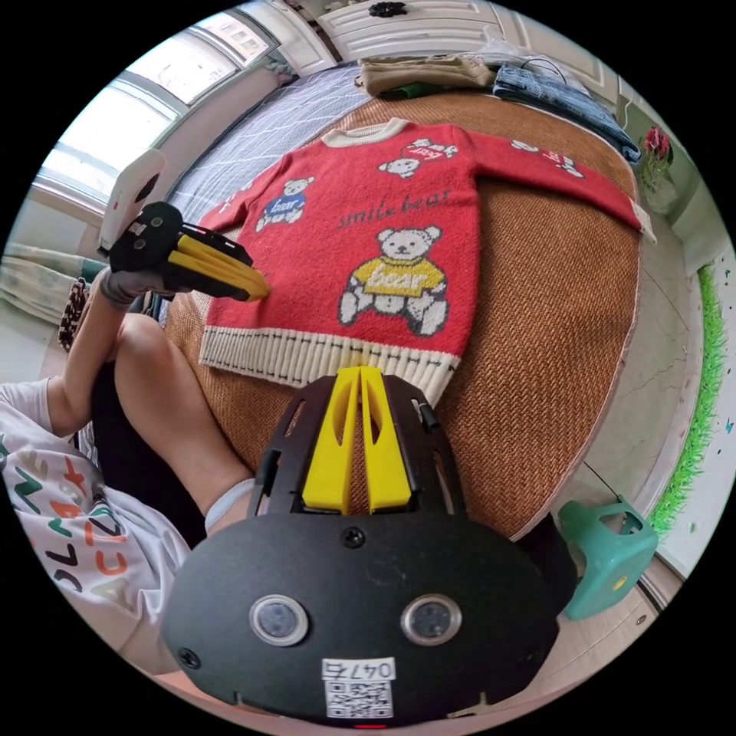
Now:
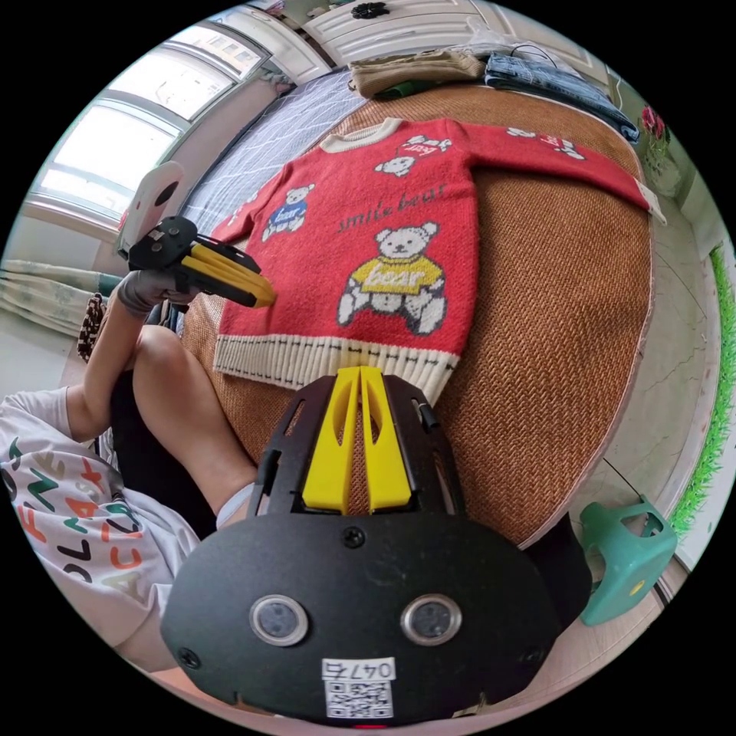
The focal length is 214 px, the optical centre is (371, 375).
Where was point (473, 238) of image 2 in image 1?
[475, 246]
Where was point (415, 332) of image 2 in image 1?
[417, 333]
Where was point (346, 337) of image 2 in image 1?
[348, 337]
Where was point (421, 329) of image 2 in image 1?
[423, 330]
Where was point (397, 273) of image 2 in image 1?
[400, 275]
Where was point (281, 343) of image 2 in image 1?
[275, 338]
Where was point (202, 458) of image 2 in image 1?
[188, 456]
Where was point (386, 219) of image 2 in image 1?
[388, 219]
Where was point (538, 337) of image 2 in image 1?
[531, 343]
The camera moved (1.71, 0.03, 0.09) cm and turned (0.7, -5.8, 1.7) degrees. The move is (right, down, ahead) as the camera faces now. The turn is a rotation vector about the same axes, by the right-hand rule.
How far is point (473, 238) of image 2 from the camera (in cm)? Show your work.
Match in image 1: (475, 246)
Lens distortion: too large to triangulate
Depth by eye ≈ 13.9 cm
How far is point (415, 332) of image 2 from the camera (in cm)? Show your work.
Match in image 1: (417, 333)
Lens distortion: small
With the camera's turn undone = (417, 333) rotated by (-0.7, 5.8, -1.7) degrees = (439, 333)
Disparity in x = 439 - 415 = 24 px
Pixels from centre = 439 - 371 = 68 px
Depth = (focal length × move right - pixels from centre × move ahead) / disparity = (214 × 1.71 - 68 × 0.09) / 24 = (365.94 - 6.12) / 24 = 359.82 / 24 = 15.0 cm
